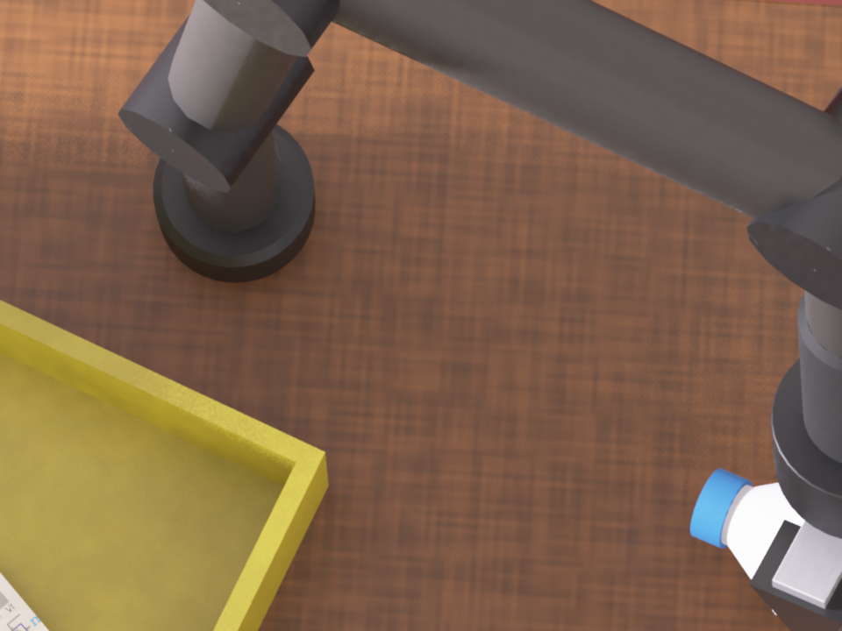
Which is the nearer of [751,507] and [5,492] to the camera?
[751,507]

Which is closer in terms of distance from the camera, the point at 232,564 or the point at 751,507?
the point at 751,507

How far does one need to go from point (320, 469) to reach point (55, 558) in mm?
131

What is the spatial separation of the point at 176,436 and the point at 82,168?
129mm

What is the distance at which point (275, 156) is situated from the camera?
1257mm

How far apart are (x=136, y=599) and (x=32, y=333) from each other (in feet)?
0.42

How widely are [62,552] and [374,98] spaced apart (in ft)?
0.80

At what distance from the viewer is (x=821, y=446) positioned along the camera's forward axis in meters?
1.10

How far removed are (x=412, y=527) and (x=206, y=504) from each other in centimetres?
8.9

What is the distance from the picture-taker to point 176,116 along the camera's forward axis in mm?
1152

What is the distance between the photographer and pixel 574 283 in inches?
52.65

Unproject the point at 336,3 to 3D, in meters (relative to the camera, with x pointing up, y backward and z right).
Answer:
(0.096, -0.933, -0.026)

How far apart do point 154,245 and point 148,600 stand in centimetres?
15.8

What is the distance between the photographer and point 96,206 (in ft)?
4.41

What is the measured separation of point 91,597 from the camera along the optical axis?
4.262 feet

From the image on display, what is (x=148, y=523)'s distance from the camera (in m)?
1.31

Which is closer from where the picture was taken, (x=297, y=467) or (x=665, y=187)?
(x=297, y=467)

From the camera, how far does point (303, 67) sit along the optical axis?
1174 mm

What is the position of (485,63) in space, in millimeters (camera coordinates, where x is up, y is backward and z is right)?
(78, -945, 20)

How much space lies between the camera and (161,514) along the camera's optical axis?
1.31 m

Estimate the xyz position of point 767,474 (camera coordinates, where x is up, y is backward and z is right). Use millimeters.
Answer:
(-69, -1318, 150)
